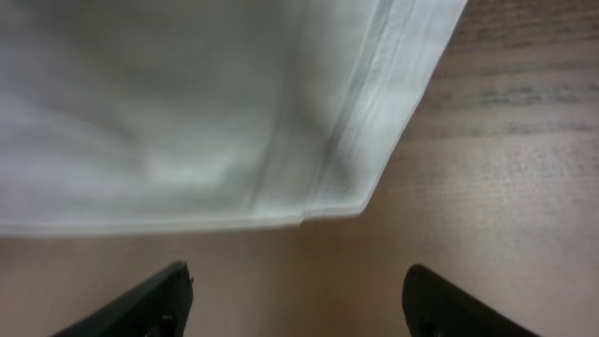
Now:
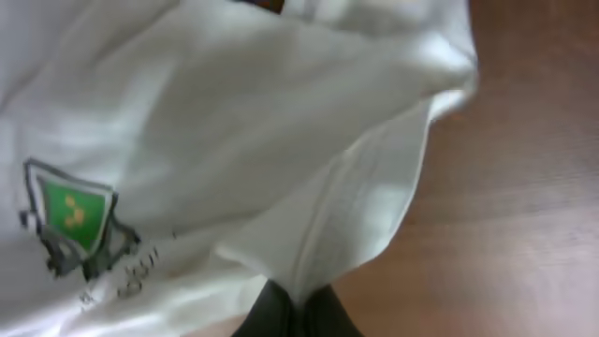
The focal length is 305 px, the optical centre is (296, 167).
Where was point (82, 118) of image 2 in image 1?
out of view
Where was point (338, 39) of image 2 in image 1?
out of view
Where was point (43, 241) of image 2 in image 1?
out of view
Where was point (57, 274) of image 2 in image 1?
out of view
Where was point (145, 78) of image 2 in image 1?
out of view
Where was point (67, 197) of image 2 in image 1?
out of view
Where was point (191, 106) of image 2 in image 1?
out of view
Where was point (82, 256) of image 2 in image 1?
out of view
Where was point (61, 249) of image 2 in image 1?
out of view
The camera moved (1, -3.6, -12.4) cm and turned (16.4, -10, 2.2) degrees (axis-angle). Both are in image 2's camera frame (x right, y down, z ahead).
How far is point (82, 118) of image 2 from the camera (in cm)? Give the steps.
In image 1: out of view, so can't triangulate
Depth by eye ≈ 25.0 cm
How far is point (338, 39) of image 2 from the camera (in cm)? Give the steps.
In image 1: out of view, so can't triangulate
Depth by eye ≈ 18.5 cm
